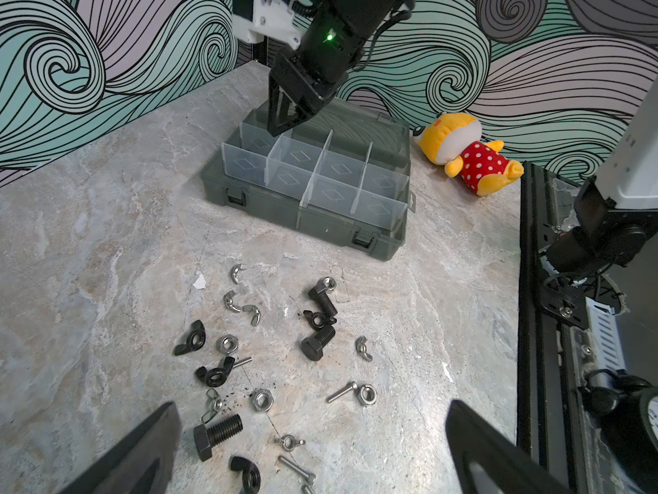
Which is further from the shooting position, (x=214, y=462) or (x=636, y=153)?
(x=636, y=153)

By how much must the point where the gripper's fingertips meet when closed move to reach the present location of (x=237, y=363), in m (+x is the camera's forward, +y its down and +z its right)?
(0.197, 0.065, -0.094)

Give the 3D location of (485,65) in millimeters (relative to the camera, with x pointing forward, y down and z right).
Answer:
(604, -355, 324)

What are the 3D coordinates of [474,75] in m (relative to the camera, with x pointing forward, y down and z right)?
(0.621, -0.345, 0.311)

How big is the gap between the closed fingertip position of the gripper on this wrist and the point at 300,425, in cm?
21.2

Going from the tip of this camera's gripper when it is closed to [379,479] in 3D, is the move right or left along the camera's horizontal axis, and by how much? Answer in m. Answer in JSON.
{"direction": "right", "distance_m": 0.052}

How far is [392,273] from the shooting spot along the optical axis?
15.96 inches

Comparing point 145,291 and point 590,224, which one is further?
point 590,224

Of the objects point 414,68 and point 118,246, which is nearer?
point 118,246

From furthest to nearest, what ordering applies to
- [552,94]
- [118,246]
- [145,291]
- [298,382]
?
[552,94] → [118,246] → [145,291] → [298,382]

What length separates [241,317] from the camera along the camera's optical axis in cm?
32.3

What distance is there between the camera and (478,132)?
1.811 ft

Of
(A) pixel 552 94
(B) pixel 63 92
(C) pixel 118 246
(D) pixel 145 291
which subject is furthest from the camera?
(A) pixel 552 94

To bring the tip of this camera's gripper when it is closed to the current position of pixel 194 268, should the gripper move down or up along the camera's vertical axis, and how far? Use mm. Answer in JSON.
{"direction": "up", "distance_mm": 26}

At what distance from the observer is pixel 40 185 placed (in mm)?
368

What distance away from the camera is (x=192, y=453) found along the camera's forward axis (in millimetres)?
240

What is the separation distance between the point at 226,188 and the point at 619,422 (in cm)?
53.8

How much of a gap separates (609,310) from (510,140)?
1.281 feet

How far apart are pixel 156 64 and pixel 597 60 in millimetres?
826

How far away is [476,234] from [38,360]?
600mm

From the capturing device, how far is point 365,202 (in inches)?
16.51

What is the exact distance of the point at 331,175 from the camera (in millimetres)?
464

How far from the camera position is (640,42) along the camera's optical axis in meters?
0.51

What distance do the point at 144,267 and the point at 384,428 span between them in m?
0.33

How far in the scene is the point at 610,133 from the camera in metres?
0.59

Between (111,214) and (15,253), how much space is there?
10.5cm

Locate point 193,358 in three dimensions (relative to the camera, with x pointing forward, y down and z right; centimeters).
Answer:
(28.5, 11.1, -14.4)
